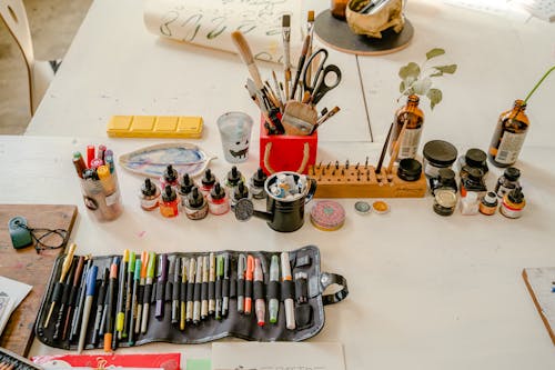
> Is the wooden pen stand in front of the round tray at column 360, row 41, as seen from the camera?
Yes
> Tell me the distance between the camera and the black pen roll case. I need it in m. A rough figure will do.
I'd say 1.1 m.
> is the yellow palette tray at column 155, row 127 more distant from the lens than the marker pen at column 88, row 306
Yes
> Work out how far the fabric pen organizer is from the camera's viewpoint. I need it in m. A rough figure will do.
It's roughly 1.2 m from the lens.
> Say the depth of the point at column 342, row 31. I need it in m. A rough figure will do.
Close to 1.7 m.
> Is the point at column 265, row 161 in excess of 3 m from the lens?
No
